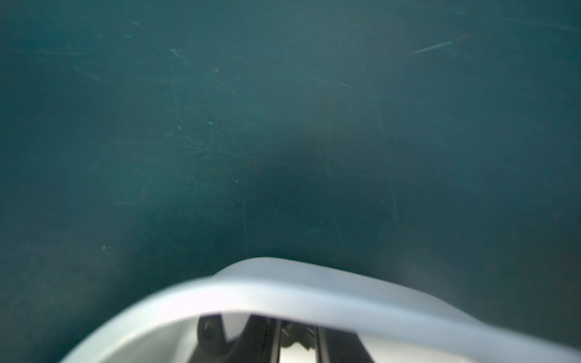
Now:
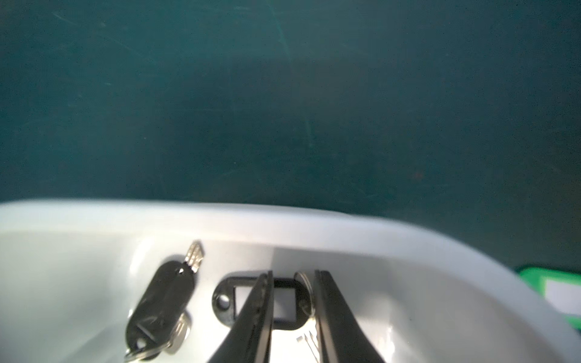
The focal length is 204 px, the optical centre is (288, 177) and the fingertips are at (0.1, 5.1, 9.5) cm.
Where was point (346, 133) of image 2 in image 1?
[429, 214]
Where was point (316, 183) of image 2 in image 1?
[396, 257]
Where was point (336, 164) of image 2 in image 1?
[417, 241]
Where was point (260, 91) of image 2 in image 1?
[354, 160]
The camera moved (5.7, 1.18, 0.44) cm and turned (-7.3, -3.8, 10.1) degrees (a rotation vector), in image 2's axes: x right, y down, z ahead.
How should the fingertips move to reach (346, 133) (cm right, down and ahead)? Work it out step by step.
In image 1: (429, 214)
Lens distortion: small
Without the rotation = (429, 214) rotated by (7.3, 3.8, -10.1) degrees = (451, 161)
Shift in x = 451 - 346 = 105 px
Pixels from centre = 451 - 288 = 163 px
Depth = (focal length * move right - pixels from centre * move ahead) / shift = (204 * 5.7 - 163 * 0.44) / 105 = (1162.8 - 71.72) / 105 = 1091.08 / 105 = 10.4 cm
Right of the camera = (x - centre x) * depth / focal length = (346 - 288) * 10.4 / 204 = 3.0 cm
Down from the camera = (y - centre y) * depth / focal length = (133 - 177) * 10.4 / 204 = -2.2 cm
From the fingertips = (right, down, depth) - fingertips = (3.0, -2.2, 10.4) - (0.1, 5.1, 9.5) = (2.9, -7.3, 0.9) cm
Between the fingers? no
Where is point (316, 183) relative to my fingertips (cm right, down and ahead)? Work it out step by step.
In image 1: (396, 257)
Lens distortion: small
Without the rotation = (396, 257) rotated by (7.3, 3.8, -10.1) degrees = (420, 210)
Shift in x = 420 - 316 = 104 px
Pixels from centre = 420 - 288 = 132 px
Depth = (focal length * move right - pixels from centre * move ahead) / shift = (204 * 5.7 - 132 * 0.44) / 104 = (1162.8 - 58.08) / 104 = 1104.72 / 104 = 10.6 cm
Right of the camera = (x - centre x) * depth / focal length = (316 - 288) * 10.6 / 204 = 1.5 cm
Down from the camera = (y - centre y) * depth / focal length = (183 - 177) * 10.6 / 204 = 0.3 cm
From the fingertips = (right, down, depth) - fingertips = (1.5, 0.3, 10.6) - (0.1, 5.1, 9.5) = (1.4, -4.8, 1.1) cm
Between the fingers? no
